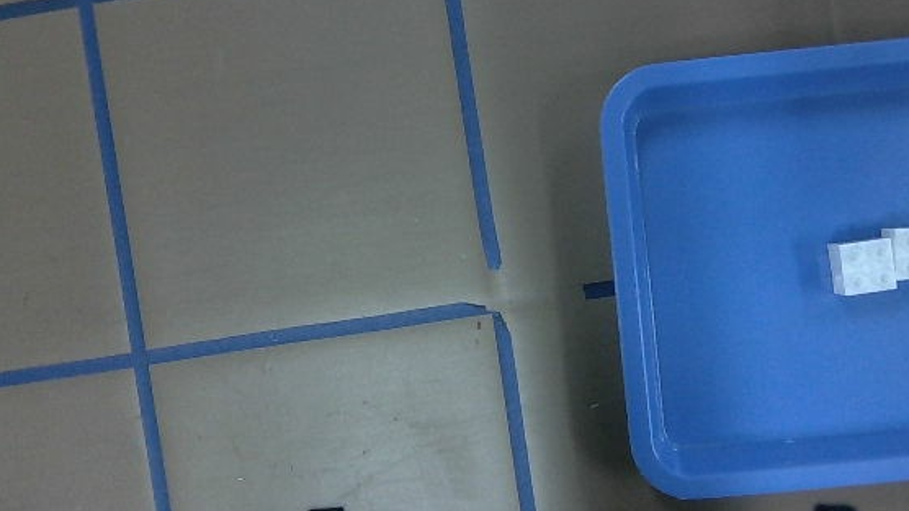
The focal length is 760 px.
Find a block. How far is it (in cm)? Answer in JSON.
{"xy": [864, 265], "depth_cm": 46.6}
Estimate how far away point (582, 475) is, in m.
0.496
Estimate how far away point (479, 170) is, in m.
0.494
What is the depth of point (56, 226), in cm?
50.3
